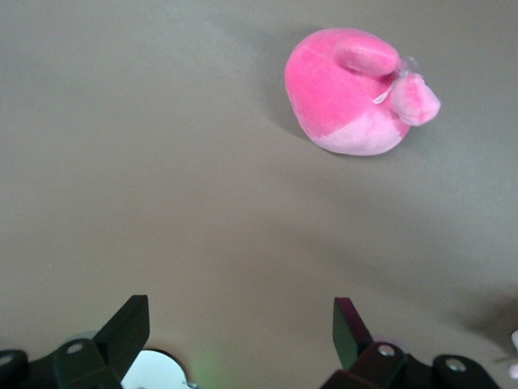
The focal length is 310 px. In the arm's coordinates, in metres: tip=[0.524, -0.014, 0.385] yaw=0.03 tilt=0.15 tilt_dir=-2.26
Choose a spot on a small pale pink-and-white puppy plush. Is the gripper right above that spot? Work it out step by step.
Small pale pink-and-white puppy plush: at (357, 97)
Spot straight below the gripper: (277, 191)
Gap right in the image: about 0.097 m
Gap up in the image: about 0.130 m
Image right, in the arm's axes = (cos(yaw), sin(yaw)) = (cos(0.03), sin(0.03)) = (1.000, 0.030)
Image up, in the arm's axes = (-sin(yaw), cos(yaw)) = (-0.030, 1.000)
Move = gap right * image right + gap up * image up = 0.097 * (1.000, 0.030) + 0.130 * (-0.030, 1.000) = (0.093, 0.133) m
Target = tip + move = (0.524, -0.014) + (0.093, 0.133) = (0.617, 0.119) m
Distance to move = sqrt(0.093^2 + 0.133^2) = 0.162 m
Lined up (within 0.02 m)? 0.162 >= 0.02, so no
